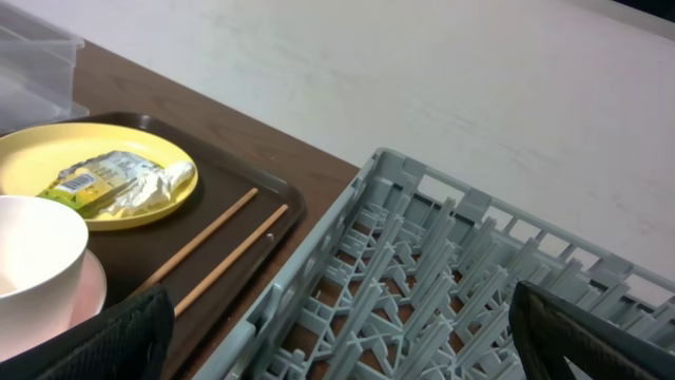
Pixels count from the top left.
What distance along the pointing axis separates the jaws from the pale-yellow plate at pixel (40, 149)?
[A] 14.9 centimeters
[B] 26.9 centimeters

[B]

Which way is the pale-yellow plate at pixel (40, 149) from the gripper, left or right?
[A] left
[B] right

[A]

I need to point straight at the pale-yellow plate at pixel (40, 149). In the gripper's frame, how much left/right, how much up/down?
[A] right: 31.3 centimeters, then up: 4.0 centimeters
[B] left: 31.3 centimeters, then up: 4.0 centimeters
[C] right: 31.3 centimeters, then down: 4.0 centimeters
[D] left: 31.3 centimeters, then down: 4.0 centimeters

[D]

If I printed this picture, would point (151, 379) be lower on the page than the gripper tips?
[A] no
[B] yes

[B]

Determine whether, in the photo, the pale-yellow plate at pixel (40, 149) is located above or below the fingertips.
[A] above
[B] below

[A]

